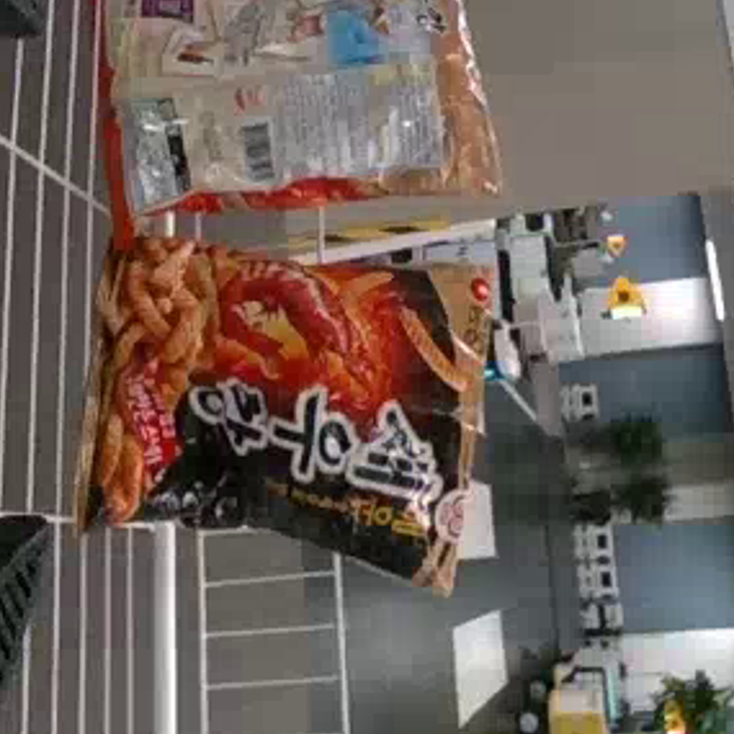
Q: The snack bag at (300, 400) — how long is it?
a. 9.5 centimeters b. 19.0 centimeters
A: b
Q: How far away from the viewer does the snack bag at (300, 400) sit?
a. 49.7 centimeters b. 25.1 centimeters
A: a
Q: Tell me the width of the snack bag at (300, 400) in the real world.
a. 6.1 centimeters b. 13.2 centimeters
A: b
